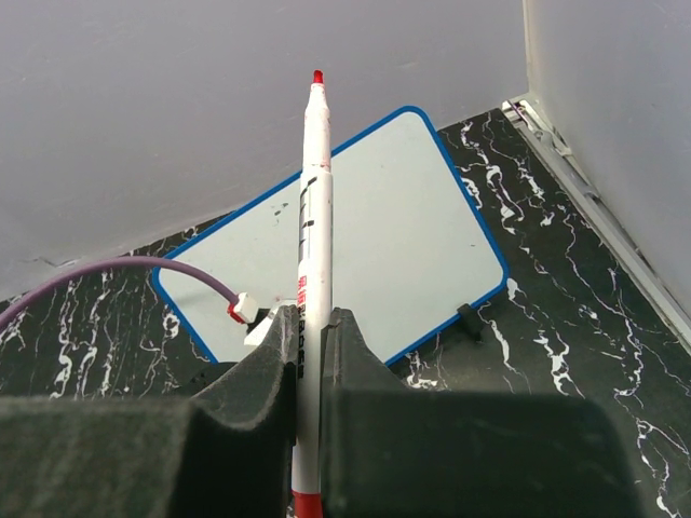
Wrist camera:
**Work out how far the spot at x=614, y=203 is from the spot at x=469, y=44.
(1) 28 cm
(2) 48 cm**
(1)

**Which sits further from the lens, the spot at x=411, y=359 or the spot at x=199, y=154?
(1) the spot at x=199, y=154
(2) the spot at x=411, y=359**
(1)

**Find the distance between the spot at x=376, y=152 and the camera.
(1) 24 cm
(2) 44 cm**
(2)

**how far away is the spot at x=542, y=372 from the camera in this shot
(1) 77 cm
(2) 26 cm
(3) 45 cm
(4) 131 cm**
(3)

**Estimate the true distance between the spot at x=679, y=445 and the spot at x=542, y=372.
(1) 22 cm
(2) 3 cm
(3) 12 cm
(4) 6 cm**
(3)

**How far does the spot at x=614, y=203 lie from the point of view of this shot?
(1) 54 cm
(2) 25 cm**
(1)

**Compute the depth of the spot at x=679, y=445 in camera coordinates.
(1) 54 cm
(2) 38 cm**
(2)

